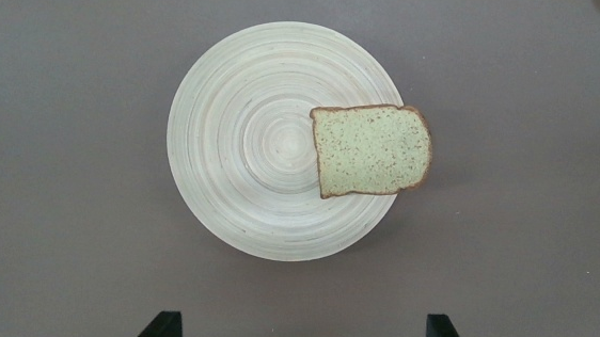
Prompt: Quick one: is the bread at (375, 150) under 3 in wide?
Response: no

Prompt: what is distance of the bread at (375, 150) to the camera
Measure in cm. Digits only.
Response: 49.8

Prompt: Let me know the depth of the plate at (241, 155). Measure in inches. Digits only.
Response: 21.3

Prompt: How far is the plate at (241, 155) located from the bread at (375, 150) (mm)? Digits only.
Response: 174

